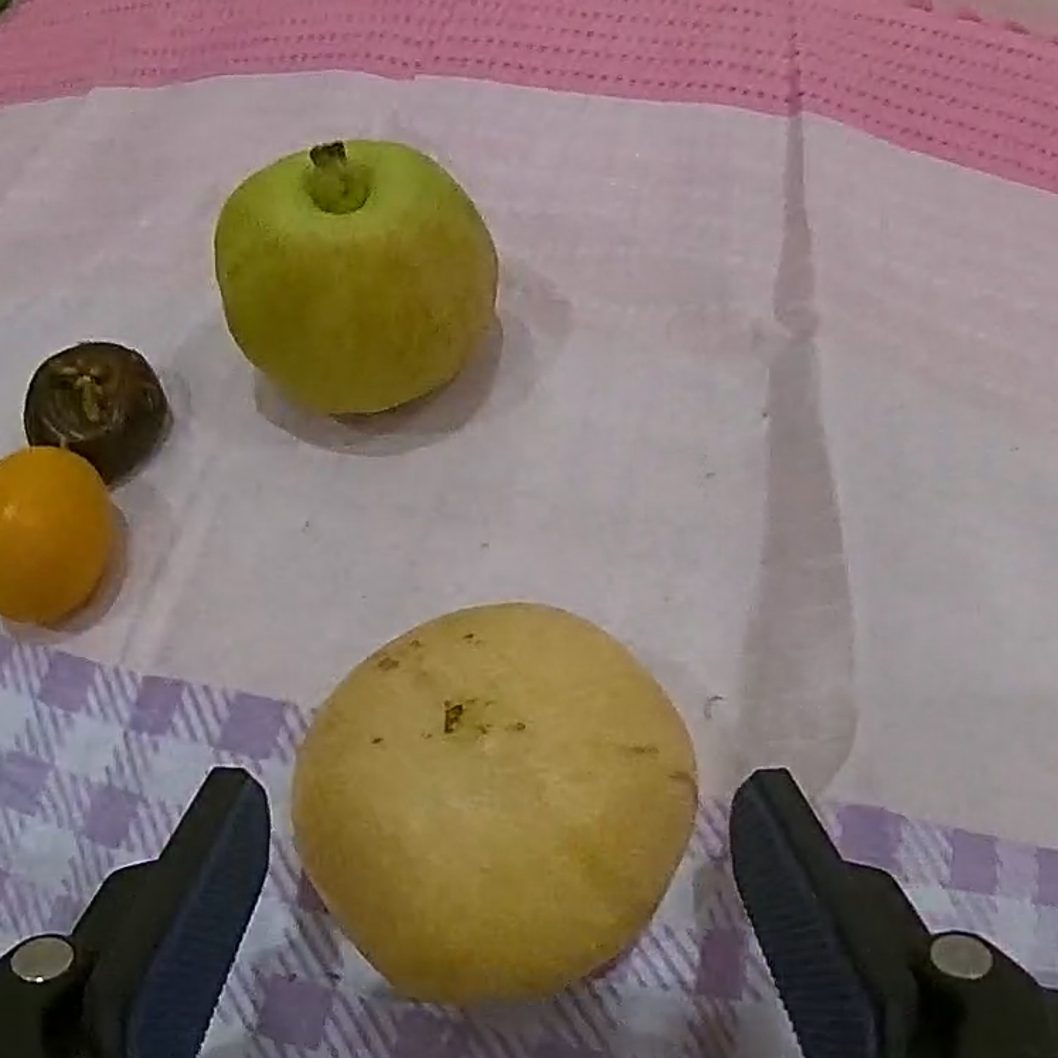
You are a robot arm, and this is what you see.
<question>If you average the pixel positions of the smooth green apple and the wrinkled brown fruit at x=97, y=408, is the result to the right or left of the wrinkled brown fruit at x=97, y=408?</question>
<answer>Right.</answer>
<question>If the smooth green apple is struck on the side facing away from the wrinkled brown fruit at x=97, y=408, which way does it get knocked from the camera's view, right or left?</question>
<answer>Left.</answer>
